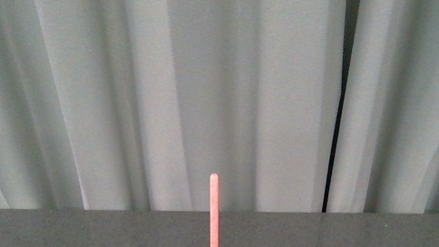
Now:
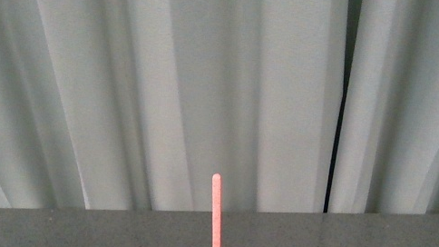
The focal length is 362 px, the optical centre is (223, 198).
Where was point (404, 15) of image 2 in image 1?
[401, 15]
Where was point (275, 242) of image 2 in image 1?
[273, 241]
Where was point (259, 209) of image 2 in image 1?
[258, 209]
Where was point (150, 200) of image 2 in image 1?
[148, 200]
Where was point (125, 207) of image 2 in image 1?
[124, 207]
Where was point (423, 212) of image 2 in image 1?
[421, 211]
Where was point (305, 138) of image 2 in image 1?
[303, 138]
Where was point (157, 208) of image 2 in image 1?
[156, 208]
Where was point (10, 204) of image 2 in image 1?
[8, 205]
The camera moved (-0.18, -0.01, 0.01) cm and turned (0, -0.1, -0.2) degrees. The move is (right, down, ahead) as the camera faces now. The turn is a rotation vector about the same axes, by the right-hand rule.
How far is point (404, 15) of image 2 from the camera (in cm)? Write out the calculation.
In image 1: (401, 15)
Lens distortion: small
Corrected for the turn = (401, 15) rotated by (0, 0.1, 0.2) degrees = (402, 15)
Shift in x = 402 - 404 = -2 px, too small to triangulate
Depth ≈ 49.1 cm
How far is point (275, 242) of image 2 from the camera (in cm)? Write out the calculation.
In image 1: (273, 241)
Lens distortion: small
Corrected for the turn = (273, 241) rotated by (0, 0.1, 0.2) degrees = (273, 241)
Shift in x = 273 - 275 = -2 px, too small to triangulate
Depth ≈ 57.2 cm
